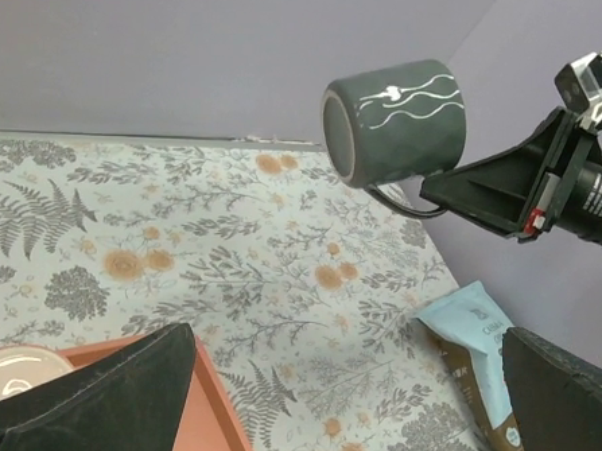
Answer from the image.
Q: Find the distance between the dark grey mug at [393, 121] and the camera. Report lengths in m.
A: 0.373 metres.
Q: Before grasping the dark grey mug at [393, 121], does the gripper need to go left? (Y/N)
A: N.
